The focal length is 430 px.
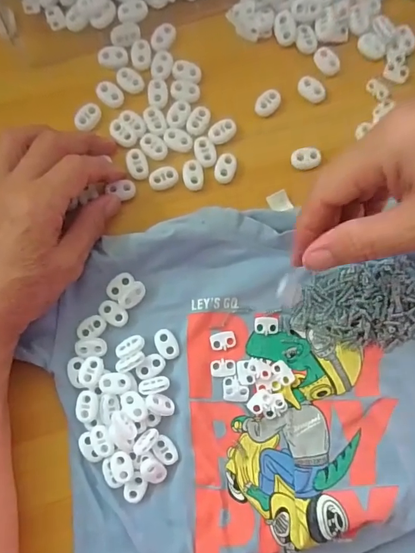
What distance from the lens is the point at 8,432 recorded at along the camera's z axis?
0.275 meters

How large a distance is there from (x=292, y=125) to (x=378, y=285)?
0.459ft

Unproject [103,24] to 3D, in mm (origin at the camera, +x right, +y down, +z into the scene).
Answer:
(-81, -183, 359)

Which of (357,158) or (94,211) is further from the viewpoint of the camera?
(94,211)

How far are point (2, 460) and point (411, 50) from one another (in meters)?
0.431

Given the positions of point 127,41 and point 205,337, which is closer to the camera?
point 205,337

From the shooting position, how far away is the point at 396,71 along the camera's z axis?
38.0 centimetres

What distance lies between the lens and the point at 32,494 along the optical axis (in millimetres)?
292

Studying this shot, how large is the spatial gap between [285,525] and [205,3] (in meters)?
0.397

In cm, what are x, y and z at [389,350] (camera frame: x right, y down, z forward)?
(13.5, 5.9, 32.7)

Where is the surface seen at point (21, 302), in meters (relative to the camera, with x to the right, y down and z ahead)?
(-0.120, 0.019, 0.270)

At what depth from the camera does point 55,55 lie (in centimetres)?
36.1

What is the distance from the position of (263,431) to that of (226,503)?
58 millimetres

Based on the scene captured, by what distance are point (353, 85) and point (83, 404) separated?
1.042ft

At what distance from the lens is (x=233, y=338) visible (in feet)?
1.046

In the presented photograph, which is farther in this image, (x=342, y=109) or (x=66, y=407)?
(x=342, y=109)

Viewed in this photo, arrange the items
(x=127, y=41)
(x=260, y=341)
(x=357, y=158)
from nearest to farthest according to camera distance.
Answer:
(x=357, y=158), (x=260, y=341), (x=127, y=41)

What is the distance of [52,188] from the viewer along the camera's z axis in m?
0.277

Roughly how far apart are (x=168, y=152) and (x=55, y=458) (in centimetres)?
25.2

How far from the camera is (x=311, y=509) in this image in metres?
0.291

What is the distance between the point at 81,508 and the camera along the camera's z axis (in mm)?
277

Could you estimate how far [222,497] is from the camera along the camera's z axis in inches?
11.35

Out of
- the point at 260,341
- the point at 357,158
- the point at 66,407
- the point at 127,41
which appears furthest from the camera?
the point at 127,41
